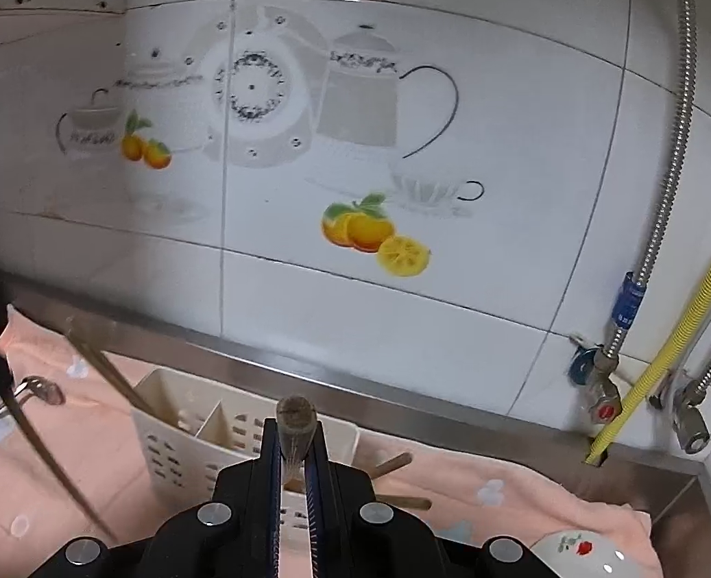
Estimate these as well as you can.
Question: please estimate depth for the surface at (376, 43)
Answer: Estimated at 29.7 cm.

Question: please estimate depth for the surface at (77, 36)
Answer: Estimated at 32.2 cm.

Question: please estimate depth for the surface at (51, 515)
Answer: Estimated at 30.4 cm.

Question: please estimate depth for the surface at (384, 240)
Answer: Estimated at 37.1 cm.

